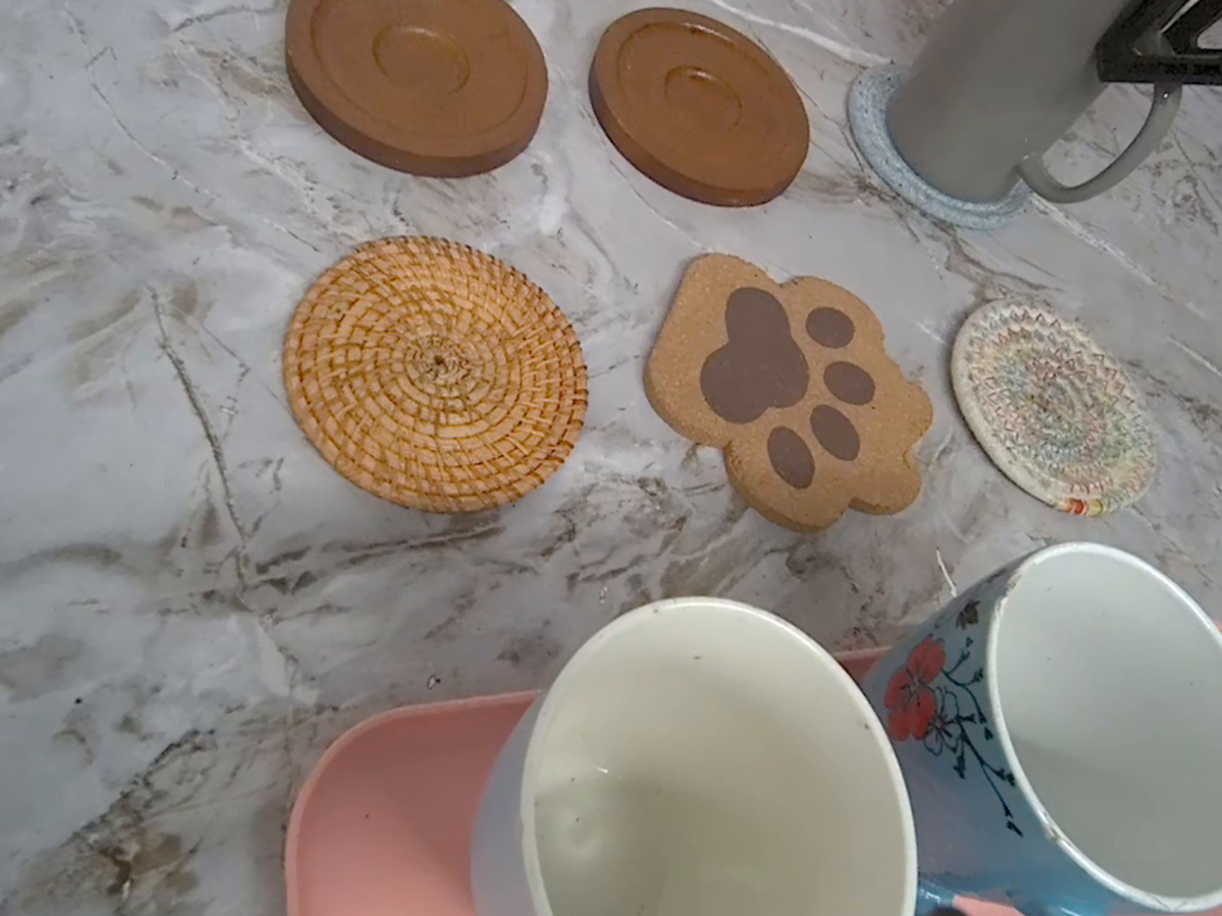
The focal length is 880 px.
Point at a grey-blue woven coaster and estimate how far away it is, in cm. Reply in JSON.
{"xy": [872, 152], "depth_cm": 44.1}
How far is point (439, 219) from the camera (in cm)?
34.4
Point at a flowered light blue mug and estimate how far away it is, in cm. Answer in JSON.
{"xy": [1112, 720], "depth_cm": 24.4}
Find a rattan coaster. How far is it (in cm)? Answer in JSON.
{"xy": [431, 367], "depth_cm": 30.8}
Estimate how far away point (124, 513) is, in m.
0.260
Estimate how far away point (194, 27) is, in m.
0.348
